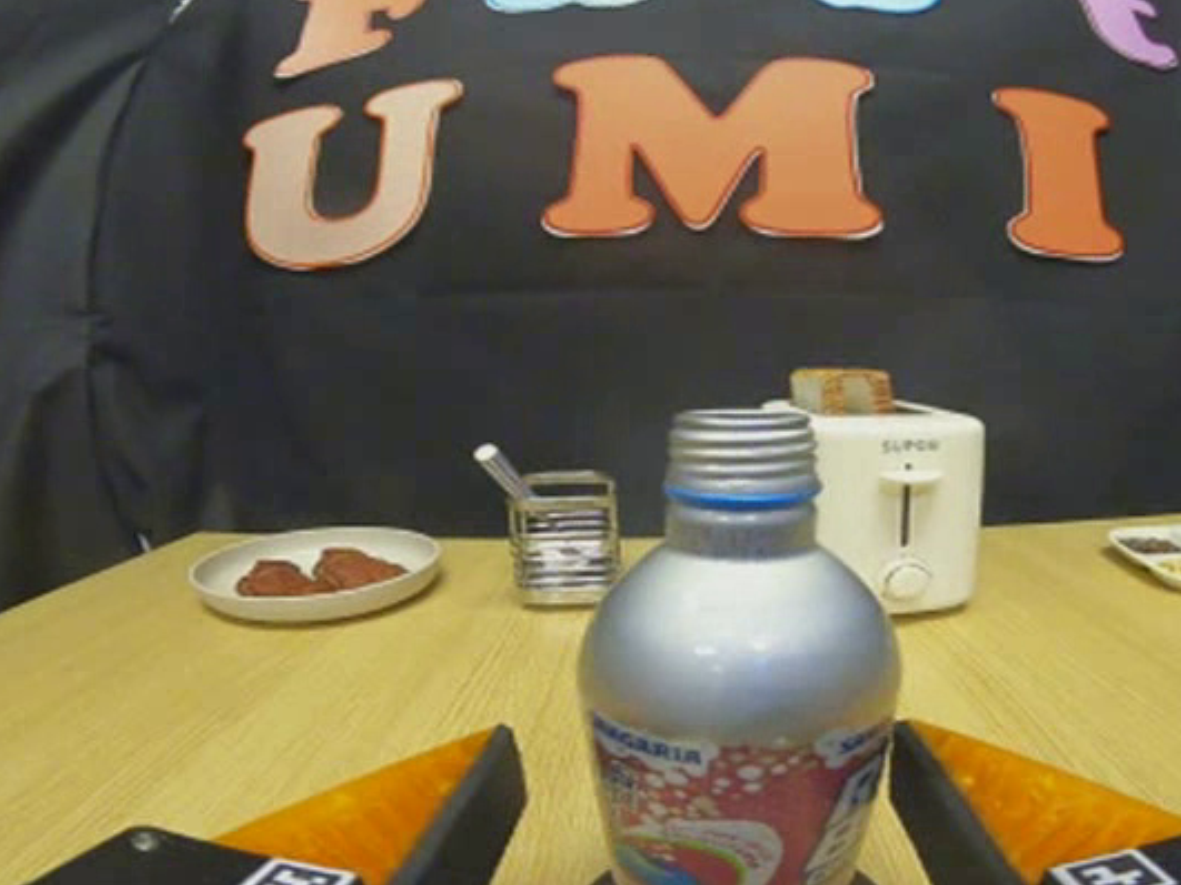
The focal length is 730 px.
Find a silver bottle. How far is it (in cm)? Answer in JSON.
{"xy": [739, 672], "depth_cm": 11.8}
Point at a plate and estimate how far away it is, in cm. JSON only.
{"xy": [392, 543], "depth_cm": 54.7}
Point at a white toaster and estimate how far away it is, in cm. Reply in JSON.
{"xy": [897, 510], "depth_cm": 38.6}
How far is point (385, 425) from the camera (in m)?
0.700
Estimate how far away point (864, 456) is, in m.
0.388
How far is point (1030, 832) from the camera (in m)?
0.095
